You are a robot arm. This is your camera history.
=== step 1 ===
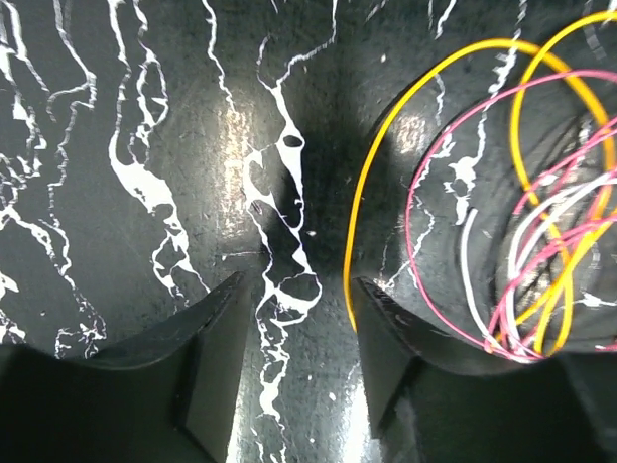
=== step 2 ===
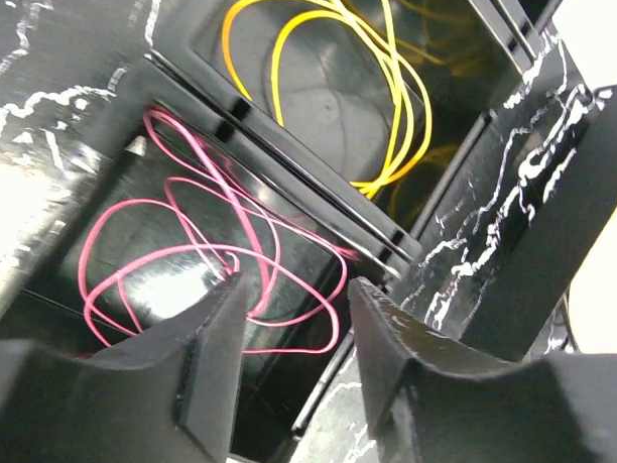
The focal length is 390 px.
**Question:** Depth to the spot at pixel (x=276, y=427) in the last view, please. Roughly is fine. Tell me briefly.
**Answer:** The camera is 0.22 meters from the spot at pixel (x=276, y=427) in the last view.

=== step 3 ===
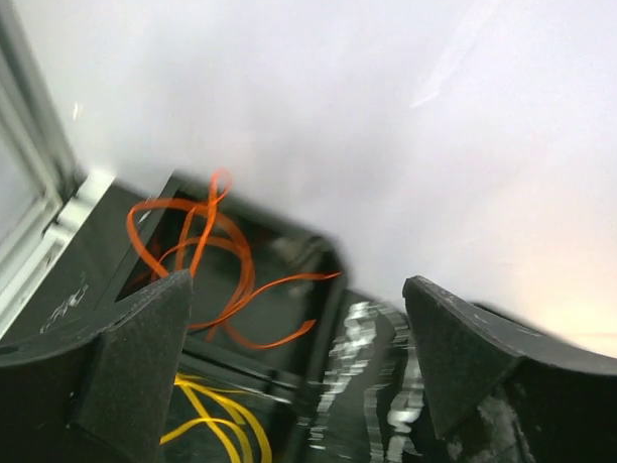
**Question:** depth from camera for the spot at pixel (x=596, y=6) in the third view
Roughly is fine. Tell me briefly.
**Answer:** Around 0.14 meters.

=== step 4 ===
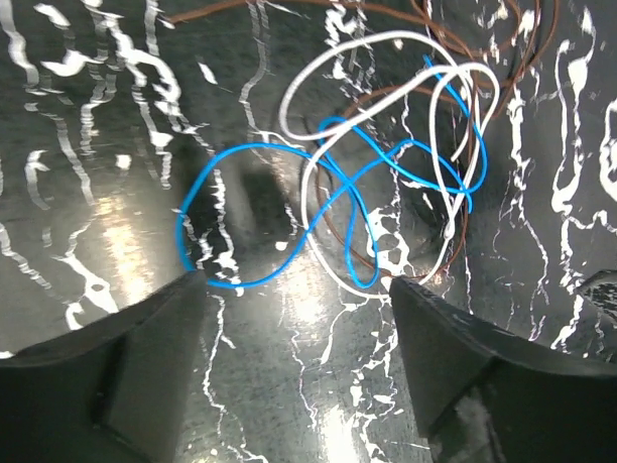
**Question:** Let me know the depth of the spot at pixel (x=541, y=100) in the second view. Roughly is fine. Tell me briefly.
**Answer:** Roughly 0.32 meters from the viewpoint.

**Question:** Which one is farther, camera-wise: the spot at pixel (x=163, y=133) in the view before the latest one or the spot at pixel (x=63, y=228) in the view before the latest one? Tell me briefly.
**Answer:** The spot at pixel (x=63, y=228) in the view before the latest one is further.

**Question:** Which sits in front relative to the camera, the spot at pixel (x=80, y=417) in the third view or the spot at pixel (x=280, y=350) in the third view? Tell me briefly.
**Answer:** That would be the spot at pixel (x=80, y=417) in the third view.

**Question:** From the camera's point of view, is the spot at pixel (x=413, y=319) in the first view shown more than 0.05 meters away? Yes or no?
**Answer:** yes

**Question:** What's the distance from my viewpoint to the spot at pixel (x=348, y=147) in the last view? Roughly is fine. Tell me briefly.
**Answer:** The depth is 0.22 meters.

